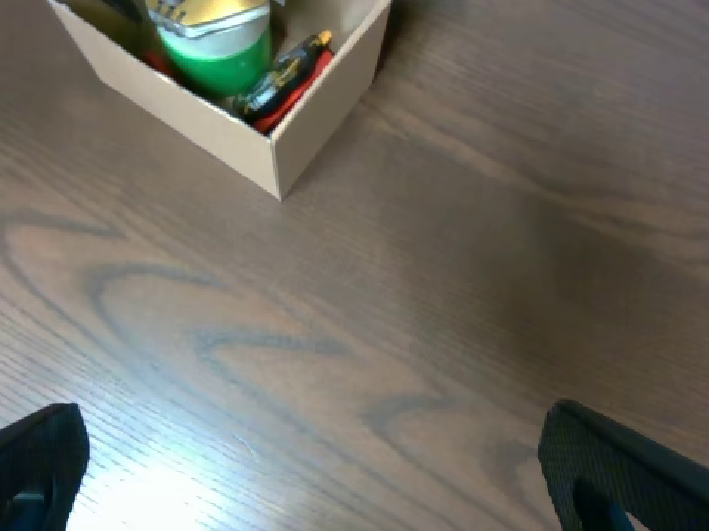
| the spot at pixel (42, 419) vs the spot at pixel (411, 186) farther | the spot at pixel (411, 186) |
| true distance the spot at pixel (426, 168) to the spot at pixel (528, 282) | 0.121 metres |
| depth reading for the spot at pixel (420, 251) | 0.384 metres |
| camera depth of the spot at pixel (528, 282) | 0.388 metres |
| real distance the spot at pixel (90, 275) to the spot at pixel (144, 309) | 0.051 metres |
| depth reading for the spot at pixel (426, 168) | 0.402 metres |
| depth at the spot at pixel (90, 275) | 0.352 metres |
